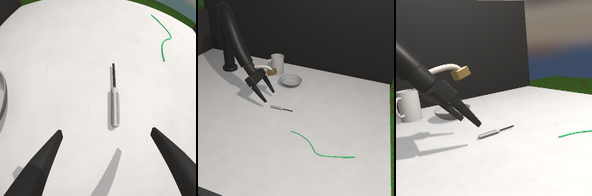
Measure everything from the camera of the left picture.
**Question:** camera to the spot at pixel (137, 58) longer than camera to the spot at pixel (134, 160)? Return a boolean.
**Answer:** True

**Question:** How much distance separates the camera from the spot at pixel (51, 58)?
**Answer:** 18.6 cm.

**Question:** In three-dimensional space, how far apart are the spot at pixel (137, 58) and the screwdriver at (114, 102)?
**Answer:** 11.7 cm.

